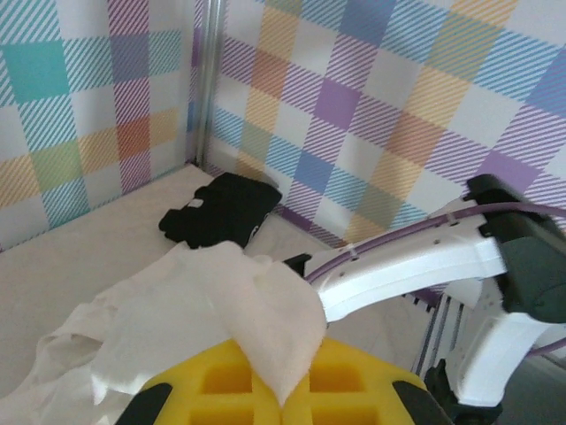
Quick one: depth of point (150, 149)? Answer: ~83.6 cm
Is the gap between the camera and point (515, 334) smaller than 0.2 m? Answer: no
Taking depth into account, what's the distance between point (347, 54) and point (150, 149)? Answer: ~49.6 cm
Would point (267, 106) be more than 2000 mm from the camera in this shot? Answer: no
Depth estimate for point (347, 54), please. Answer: ~68.0 cm
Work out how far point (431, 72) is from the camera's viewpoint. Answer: ~61.6 cm
